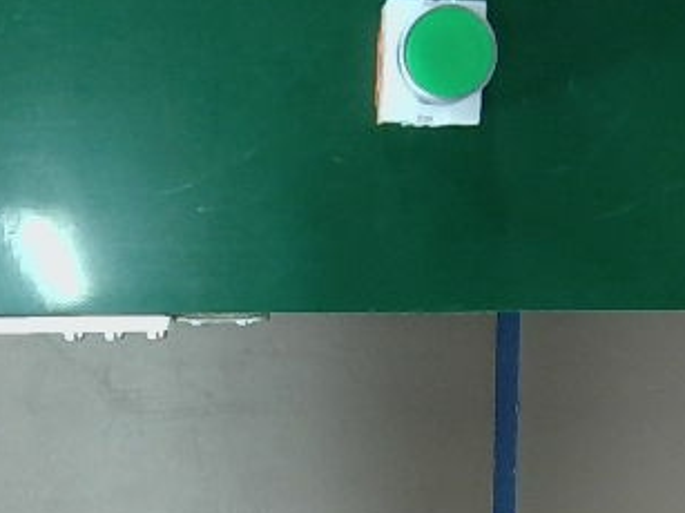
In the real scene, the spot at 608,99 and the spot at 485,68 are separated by 57 millimeters, point to point.
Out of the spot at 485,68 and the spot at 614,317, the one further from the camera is the spot at 614,317.
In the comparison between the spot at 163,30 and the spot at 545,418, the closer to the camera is the spot at 163,30.
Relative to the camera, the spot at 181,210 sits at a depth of 351 millimeters.
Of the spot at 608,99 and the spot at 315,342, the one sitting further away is the spot at 315,342.
